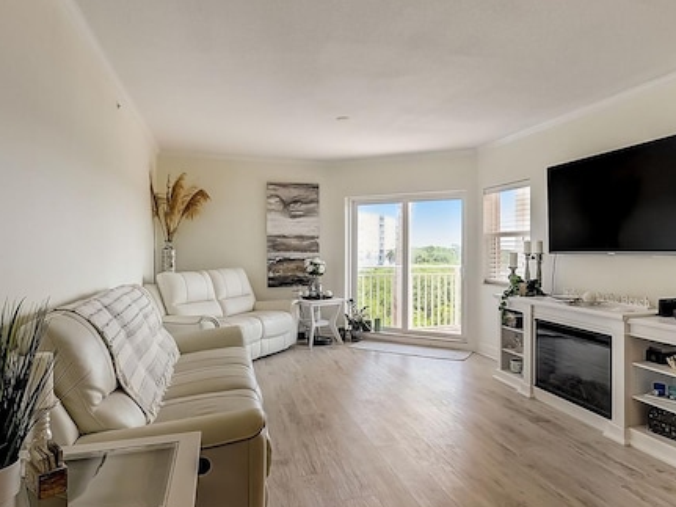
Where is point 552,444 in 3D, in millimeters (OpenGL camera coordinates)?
(1366, -1206, -3086)

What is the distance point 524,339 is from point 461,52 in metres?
2.49

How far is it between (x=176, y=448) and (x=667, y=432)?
2815mm

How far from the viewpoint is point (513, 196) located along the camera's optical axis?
16.9 ft

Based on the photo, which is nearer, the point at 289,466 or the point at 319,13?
the point at 319,13

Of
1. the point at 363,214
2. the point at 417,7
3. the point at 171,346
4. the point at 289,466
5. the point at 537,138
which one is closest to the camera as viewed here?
the point at 417,7

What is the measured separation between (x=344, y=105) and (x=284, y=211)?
2.83m

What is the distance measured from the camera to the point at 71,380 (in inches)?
73.3

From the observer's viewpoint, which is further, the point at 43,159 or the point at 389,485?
the point at 389,485

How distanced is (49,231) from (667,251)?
11.6ft

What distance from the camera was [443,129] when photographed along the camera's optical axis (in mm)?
4779

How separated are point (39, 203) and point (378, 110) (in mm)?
2750

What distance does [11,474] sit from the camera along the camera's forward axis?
3.98 ft

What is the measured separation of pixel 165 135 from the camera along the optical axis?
17.4ft

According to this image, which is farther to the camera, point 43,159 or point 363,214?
point 363,214

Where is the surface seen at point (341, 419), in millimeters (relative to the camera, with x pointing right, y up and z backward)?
(33, -1191, -3600)

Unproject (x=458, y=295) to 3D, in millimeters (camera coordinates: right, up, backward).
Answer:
(1520, -520, -6079)

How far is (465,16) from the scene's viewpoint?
2.38m

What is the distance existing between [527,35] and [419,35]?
592 millimetres

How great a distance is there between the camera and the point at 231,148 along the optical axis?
5.93 m

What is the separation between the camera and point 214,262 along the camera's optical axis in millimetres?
6451

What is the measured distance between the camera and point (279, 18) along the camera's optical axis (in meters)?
2.45

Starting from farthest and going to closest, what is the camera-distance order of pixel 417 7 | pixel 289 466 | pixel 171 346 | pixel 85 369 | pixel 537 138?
pixel 537 138 → pixel 171 346 → pixel 289 466 → pixel 417 7 → pixel 85 369
